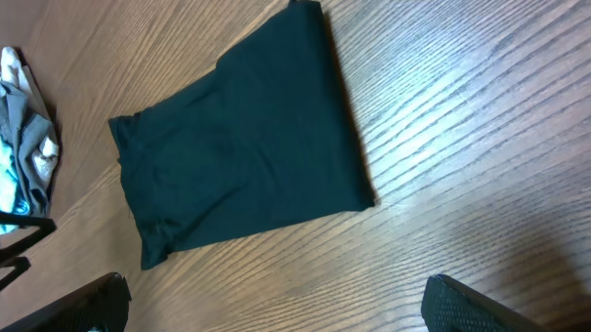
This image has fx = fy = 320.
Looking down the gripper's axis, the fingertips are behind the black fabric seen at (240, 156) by 9.8 inches.
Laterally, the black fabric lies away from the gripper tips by 1.5 inches left.
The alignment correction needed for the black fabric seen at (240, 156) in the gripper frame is 1.5 inches left and 2.1 inches down.
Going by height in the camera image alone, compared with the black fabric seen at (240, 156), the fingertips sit lower.
